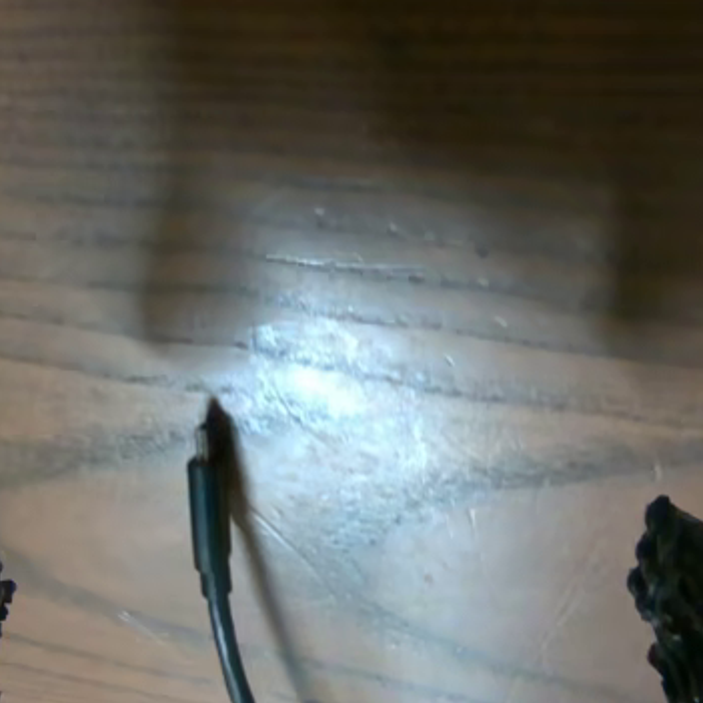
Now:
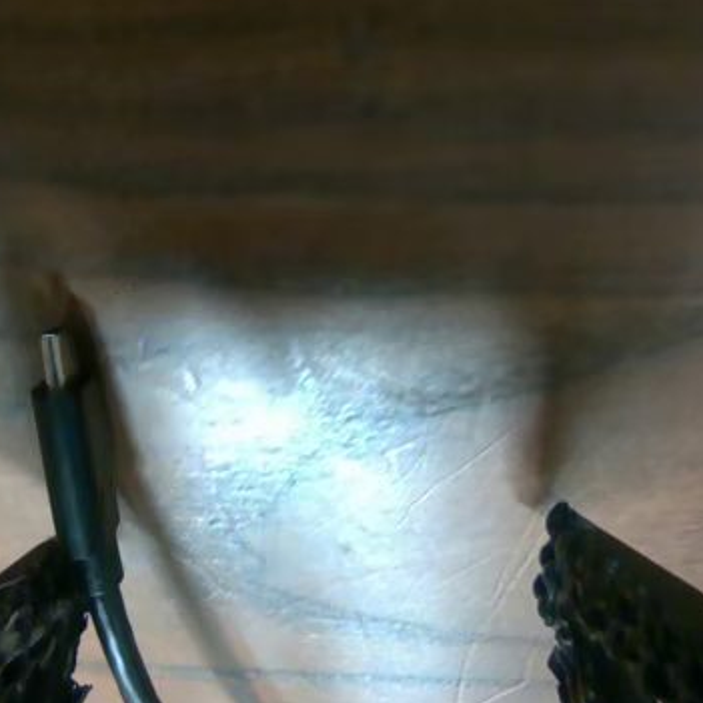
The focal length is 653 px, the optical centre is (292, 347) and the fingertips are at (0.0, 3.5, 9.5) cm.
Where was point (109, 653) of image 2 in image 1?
[217, 641]
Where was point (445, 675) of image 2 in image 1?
[492, 701]
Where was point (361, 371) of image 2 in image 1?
[458, 450]
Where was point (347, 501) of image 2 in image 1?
[436, 542]
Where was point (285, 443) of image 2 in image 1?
[398, 492]
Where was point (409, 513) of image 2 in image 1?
[480, 558]
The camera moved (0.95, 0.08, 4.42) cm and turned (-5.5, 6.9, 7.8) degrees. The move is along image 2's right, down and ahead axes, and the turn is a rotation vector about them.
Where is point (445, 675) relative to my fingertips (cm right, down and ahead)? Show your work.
In image 1: (492, 701)
Lens distortion: small
Corrected for the turn = (492, 701) rotated by (5.5, -6.9, -7.8) degrees = (440, 592)
Disparity in y = 592 − 675 = -83 px
Pixels from centre = 592 − 347 = 245 px
Depth = (focal length × move down − pixels from centre × move ahead) ÷ disparity = (653 × 0.08 − 245 × 4.42) ÷ (-83) = (52.24 − 1082.9) ÷ (-83) = -1030.66 ÷ (-83) = 12.4 cm
Right of the camera = (x − centre x) × depth ÷ focal length = (445 − 292) × 12.4 ÷ 653 = 2.9 cm
Down from the camera = (y − centre y) × depth ÷ focal length = (675 − 347) × 12.4 ÷ 653 = 6.2 cm
From the fingertips = (right, down, depth) − fingertips = (2.9, 6.2, 12.4) − (0.0, 3.5, 9.5) = (2.9, 2.7, 2.9) cm
Between the fingers? no
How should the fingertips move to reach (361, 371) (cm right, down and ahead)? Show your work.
In image 1: (458, 450)
Lens distortion: small
Corrected for the turn = (458, 450) rotated by (5.5, -6.9, -7.8) degrees = (383, 368)
Disparity in x = 383 − 361 = 22 px
Pixels from centre = 383 − 292 = 91 px
Depth = (focal length × move right − pixels from centre × move ahead) ÷ disparity = (653 × 0.95 − 91 × 4.42) ÷ 22 = (620.35 − 402.22) ÷ 22 = 218.13 ÷ 22 = 9.9 cm
Right of the camera = (x − centre x) × depth ÷ focal length = (361 − 292) × 9.9 ÷ 653 = 1.0 cm
Down from the camera = (y − centre y) × depth ÷ focal length = (371 − 347) × 9.9 ÷ 653 = 0.4 cm
From the fingertips = (right, down, depth) − fingertips = (1.0, 0.4, 9.9) − (0.0, 3.5, 9.5) = (1.0, -3.1, 0.4) cm
Between the fingers? no
